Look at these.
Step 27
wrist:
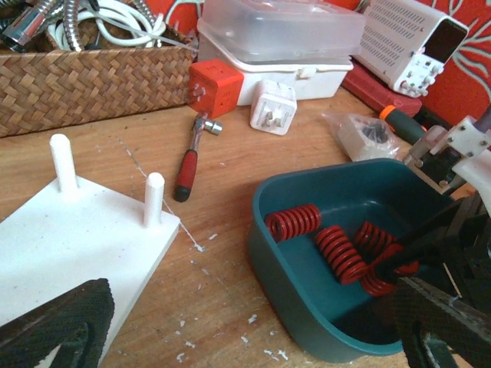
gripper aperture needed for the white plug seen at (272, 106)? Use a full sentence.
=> For the white plug seen at (272, 106), the width is 2.4 inches.
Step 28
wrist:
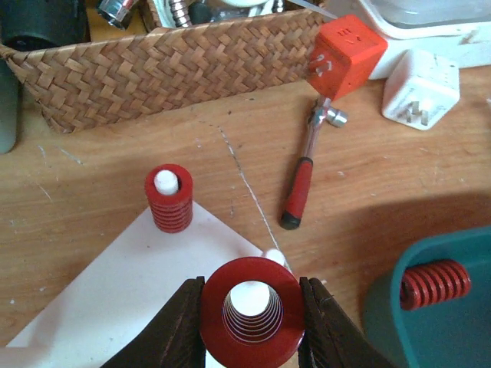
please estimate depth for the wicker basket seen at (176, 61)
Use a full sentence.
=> The distance between the camera and the wicker basket seen at (176, 61) comes out to 9.6 inches.
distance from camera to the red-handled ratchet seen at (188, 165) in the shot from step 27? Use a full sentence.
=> From where the picture was taken, the red-handled ratchet seen at (188, 165) in the shot from step 27 is about 12.7 inches away.
